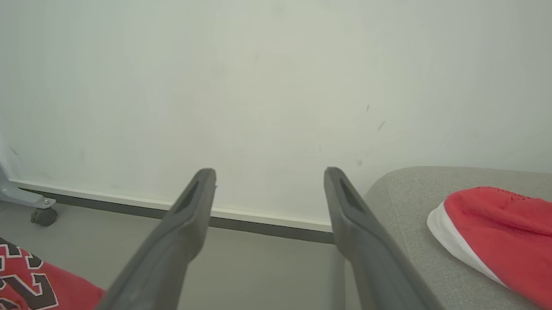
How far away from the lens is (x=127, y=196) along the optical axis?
810mm

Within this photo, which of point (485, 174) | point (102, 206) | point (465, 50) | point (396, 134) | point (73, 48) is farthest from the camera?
point (102, 206)

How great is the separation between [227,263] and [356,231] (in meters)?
0.666

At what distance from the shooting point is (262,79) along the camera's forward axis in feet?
1.904

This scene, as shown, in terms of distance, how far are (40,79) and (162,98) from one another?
0.353 meters

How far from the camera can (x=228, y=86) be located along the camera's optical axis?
1.980 feet

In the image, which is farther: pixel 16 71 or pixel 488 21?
pixel 16 71

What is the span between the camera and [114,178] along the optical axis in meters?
0.794

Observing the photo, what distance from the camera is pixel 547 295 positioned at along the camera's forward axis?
0.643ft

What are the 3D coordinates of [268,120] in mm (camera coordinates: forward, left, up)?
(615, 15, 77)

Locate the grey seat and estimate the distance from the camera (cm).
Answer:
(426, 260), 28.3 cm

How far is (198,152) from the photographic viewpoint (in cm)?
69.2

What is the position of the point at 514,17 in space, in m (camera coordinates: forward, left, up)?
(0.442, -0.392, 0.227)

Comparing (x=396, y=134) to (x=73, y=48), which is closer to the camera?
(x=396, y=134)

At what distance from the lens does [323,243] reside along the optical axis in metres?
0.723

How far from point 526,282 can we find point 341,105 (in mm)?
418

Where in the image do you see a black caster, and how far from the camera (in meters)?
[43,217], 0.782 meters

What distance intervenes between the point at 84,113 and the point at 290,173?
557mm

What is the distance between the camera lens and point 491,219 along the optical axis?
0.259 meters
